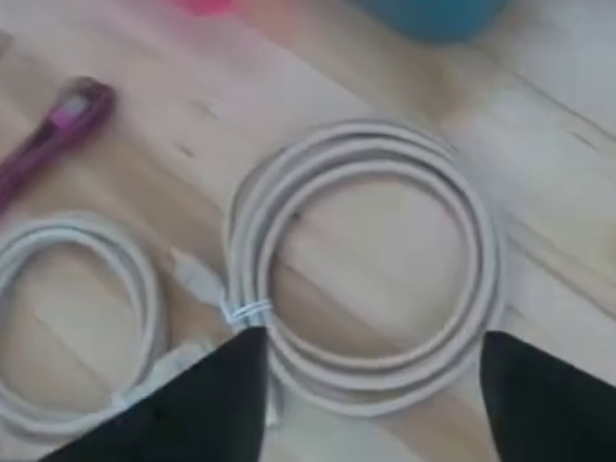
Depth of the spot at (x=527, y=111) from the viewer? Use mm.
About 293 millimetres.
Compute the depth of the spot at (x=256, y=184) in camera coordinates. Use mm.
About 325 millimetres.
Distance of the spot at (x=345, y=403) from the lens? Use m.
About 0.296 metres.
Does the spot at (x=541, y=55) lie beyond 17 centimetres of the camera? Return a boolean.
True
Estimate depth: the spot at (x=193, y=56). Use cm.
About 35.3 centimetres.
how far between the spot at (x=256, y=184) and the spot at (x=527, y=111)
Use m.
About 0.150 metres.
